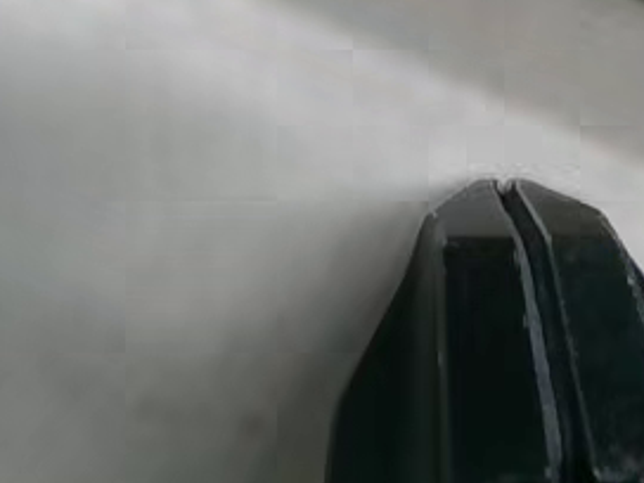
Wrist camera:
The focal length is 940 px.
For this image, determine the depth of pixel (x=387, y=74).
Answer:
10.5 centimetres
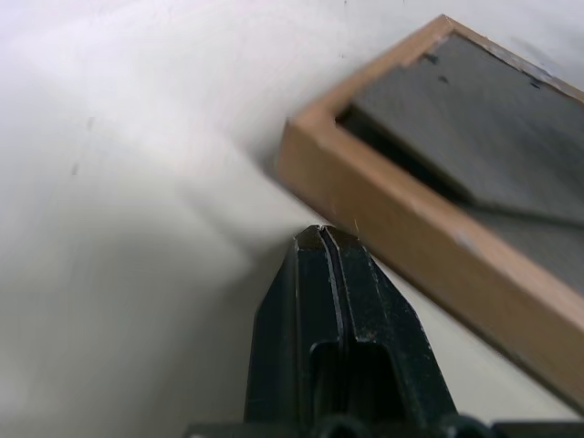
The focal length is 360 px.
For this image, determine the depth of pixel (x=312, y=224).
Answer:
10.3 centimetres
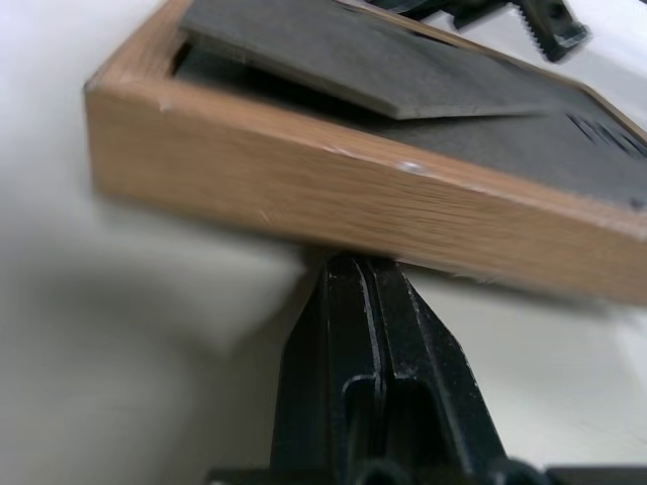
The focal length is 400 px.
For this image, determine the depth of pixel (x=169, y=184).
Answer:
6.7 centimetres
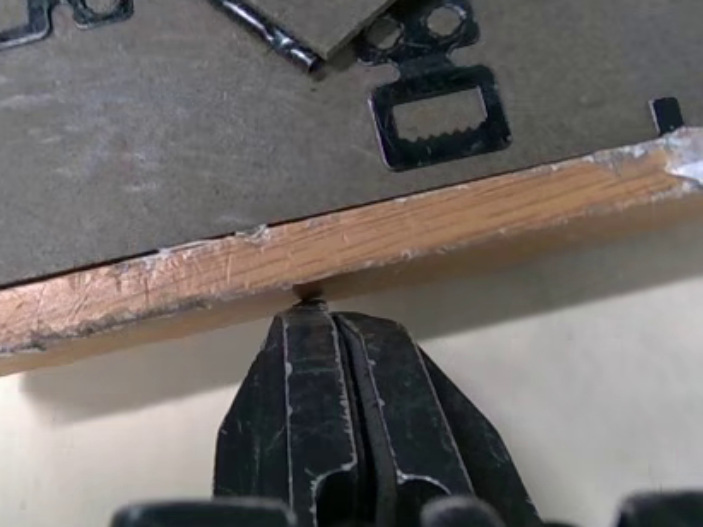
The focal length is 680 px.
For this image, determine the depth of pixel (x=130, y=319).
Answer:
10.6 centimetres
